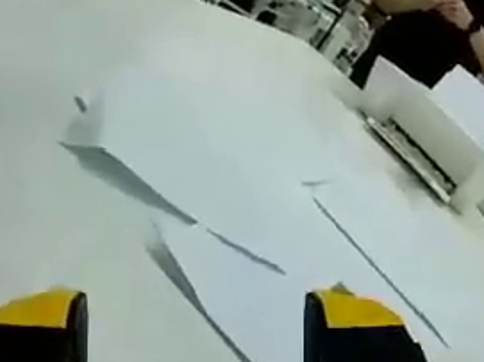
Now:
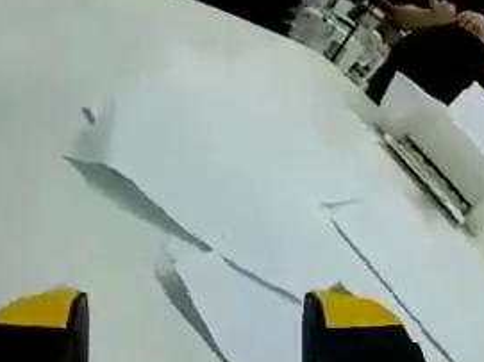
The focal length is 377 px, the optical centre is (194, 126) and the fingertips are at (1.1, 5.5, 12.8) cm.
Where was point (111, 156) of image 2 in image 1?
[102, 139]
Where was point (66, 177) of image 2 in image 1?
[61, 160]
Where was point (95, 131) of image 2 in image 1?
[87, 118]
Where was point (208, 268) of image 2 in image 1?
[195, 240]
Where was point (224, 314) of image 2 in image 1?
[215, 286]
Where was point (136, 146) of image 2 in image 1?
[127, 131]
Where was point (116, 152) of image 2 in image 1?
[107, 136]
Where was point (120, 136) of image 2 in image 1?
[111, 122]
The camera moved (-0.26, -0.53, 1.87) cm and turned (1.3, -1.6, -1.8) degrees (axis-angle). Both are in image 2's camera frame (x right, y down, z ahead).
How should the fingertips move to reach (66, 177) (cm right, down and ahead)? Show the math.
In image 1: (61, 160)
Lens distortion: too large to triangulate
Depth ≈ 23.1 cm
Right of the camera ≈ -8.2 cm
Down from the camera ≈ 3.3 cm
Offset = (right, down, depth) − fingertips = (-8.2, 3.3, 23.1) − (1.1, 5.5, 12.8) = (-9.3, -2.2, 10.3) cm
Would closing now pinch that exact spot? no
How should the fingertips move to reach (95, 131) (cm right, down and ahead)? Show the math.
In image 1: (87, 118)
Lens distortion: small
Without the rotation = (87, 118) rotated by (-1.3, 1.6, 1.8) degrees = (98, 123)
Shift in y = 123 − 131 = -8 px, too small to triangulate
Depth ≈ 27.5 cm
Right of the camera ≈ -7.4 cm
Down from the camera ≈ 0.4 cm
Offset = (right, down, depth) − fingertips = (-7.4, 0.4, 27.5) − (1.1, 5.5, 12.8) = (-8.5, -5.1, 14.7) cm
Would closing now pinch that exact spot? no
